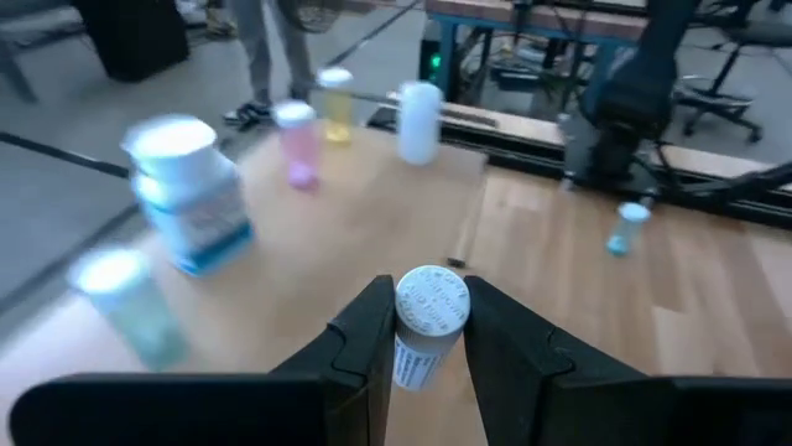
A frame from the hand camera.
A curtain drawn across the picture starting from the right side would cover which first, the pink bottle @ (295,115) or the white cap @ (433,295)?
The white cap
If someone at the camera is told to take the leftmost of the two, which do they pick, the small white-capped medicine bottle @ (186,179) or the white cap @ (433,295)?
The small white-capped medicine bottle
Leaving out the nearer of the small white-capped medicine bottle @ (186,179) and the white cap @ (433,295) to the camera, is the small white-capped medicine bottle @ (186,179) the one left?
Yes
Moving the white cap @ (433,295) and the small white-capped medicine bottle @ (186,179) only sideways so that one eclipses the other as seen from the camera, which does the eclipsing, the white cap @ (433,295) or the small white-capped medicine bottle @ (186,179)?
The white cap
